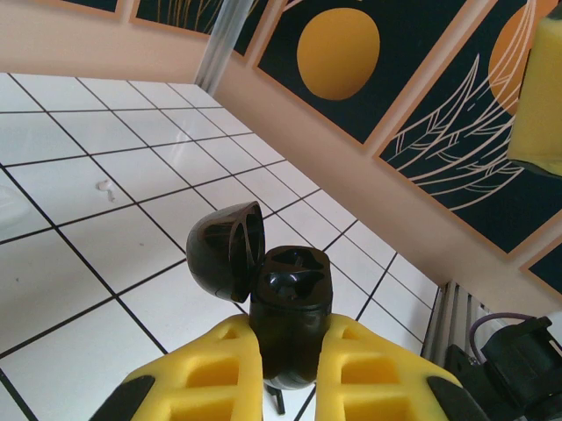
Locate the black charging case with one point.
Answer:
(290,298)

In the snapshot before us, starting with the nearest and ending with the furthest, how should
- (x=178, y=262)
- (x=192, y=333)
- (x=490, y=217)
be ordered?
(x=192, y=333)
(x=178, y=262)
(x=490, y=217)

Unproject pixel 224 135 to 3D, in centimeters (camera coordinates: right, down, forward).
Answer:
(-11.1, -15.5, 69.9)

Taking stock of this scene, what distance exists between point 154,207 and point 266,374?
39.3cm

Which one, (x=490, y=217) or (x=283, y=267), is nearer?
(x=283, y=267)

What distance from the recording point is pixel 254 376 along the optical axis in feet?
0.21

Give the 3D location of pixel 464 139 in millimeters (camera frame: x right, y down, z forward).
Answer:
(344, -136, 639)

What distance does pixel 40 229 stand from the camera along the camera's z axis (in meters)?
0.34

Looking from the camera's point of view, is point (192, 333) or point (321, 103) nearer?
point (192, 333)

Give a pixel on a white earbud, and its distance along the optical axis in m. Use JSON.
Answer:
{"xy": [105, 186], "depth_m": 0.425}

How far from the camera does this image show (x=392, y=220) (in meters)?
0.74

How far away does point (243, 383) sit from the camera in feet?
0.20

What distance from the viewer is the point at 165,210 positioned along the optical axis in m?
0.45

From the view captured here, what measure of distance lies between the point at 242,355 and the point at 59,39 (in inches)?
25.69

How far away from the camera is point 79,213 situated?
378 mm

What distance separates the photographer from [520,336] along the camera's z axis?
37.3cm

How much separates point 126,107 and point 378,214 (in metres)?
0.54

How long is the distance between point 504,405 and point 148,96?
727 millimetres

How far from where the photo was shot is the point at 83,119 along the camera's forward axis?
50.7 cm
